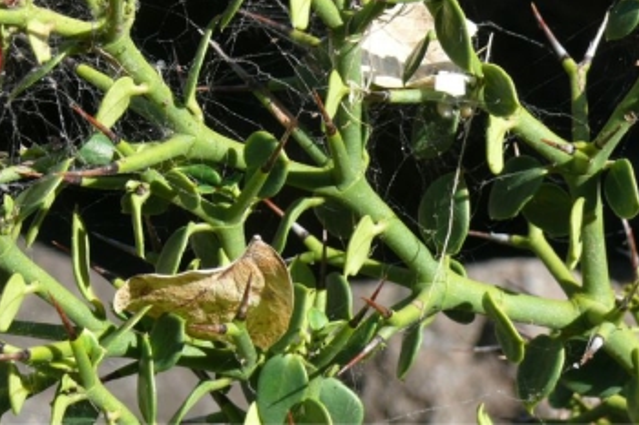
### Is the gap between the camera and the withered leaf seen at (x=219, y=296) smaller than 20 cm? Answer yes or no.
No

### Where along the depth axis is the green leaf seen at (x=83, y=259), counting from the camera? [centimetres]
It's roughly 30.2 cm from the lens.

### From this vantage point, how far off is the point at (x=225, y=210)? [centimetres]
It's roughly 29.7 cm from the lens.

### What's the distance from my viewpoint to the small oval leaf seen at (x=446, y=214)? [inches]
Its depth is about 12.0 in.

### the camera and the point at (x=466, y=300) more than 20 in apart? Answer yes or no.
No

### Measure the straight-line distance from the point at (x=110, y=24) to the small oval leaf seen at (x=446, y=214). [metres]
They're about 0.069 m apart.

